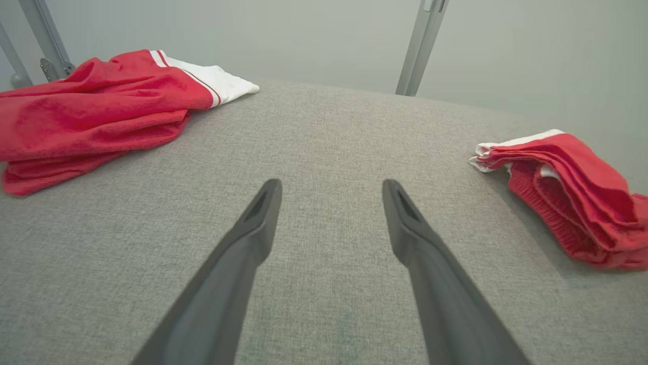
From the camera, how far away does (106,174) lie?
21.6 centimetres

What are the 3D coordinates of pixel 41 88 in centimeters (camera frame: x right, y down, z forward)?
(-27.5, -9.1, 22.8)

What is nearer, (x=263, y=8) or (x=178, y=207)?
(x=178, y=207)

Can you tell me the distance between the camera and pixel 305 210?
0.208 m

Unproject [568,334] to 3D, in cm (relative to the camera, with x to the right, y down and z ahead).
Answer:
(16.2, 10.1, 16.2)

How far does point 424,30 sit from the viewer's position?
2.085 ft

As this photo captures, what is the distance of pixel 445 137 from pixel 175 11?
28.23 inches

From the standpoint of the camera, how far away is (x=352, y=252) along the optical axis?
186 millimetres

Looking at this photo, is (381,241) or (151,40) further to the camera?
(151,40)

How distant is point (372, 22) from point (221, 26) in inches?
15.37

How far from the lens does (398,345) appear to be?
0.497 ft

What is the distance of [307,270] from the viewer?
17.5 centimetres

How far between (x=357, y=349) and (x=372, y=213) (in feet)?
0.318

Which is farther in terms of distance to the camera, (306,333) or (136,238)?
(136,238)

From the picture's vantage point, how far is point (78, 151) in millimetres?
193

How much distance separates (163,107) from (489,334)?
0.288 m

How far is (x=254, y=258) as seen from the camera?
79 millimetres

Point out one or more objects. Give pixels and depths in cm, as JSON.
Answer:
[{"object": "pale wall", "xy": [303, 36], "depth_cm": 64.9}]
